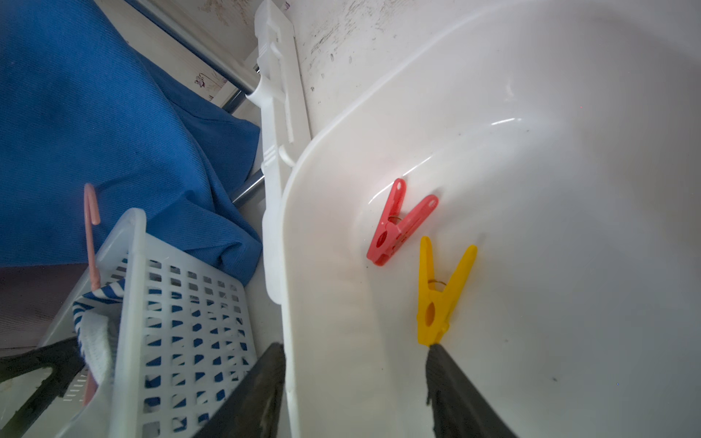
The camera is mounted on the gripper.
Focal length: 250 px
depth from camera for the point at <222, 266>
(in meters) 0.223
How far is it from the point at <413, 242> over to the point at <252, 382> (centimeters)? 11.5
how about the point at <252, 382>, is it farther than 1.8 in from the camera Yes
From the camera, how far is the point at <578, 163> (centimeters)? 11.9
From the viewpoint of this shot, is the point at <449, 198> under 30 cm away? Yes
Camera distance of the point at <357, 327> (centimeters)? 15.0
